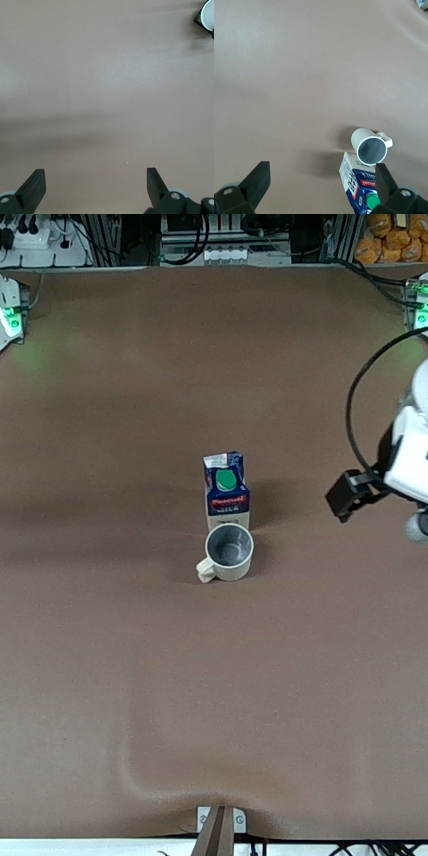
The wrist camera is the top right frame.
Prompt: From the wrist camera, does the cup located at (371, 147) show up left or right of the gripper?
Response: right

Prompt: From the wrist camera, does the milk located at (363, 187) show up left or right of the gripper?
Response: right

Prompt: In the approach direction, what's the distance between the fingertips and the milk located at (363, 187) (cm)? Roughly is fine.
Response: 23 cm

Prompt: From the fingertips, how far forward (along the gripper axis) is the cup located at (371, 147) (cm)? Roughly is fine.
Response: 36 cm

